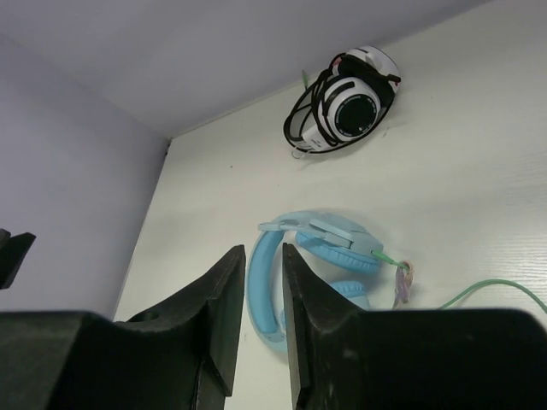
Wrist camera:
Q: To move the black-and-white headphones at (350,97) onto the spot where the small white tag at (312,137) is, which way and how far in camera left/right, up/down and forward/back? Use cm.
A: left: 4.8, then down: 4.4, then forward: 5.7
Q: Tell me the move, in the camera's own directions (left/right, up/down, forward/back), that brings the light blue headphones at (337,239) to where the small white tag at (312,137) is. Use cm.
A: left: 1.4, then up: 14.8, then forward: 13.9
Q: Is the black-and-white headphones at (350,97) too wide to be grasped by fingers that can open only to 13 cm? Write 1 for yes and 0 for no.
A: 1
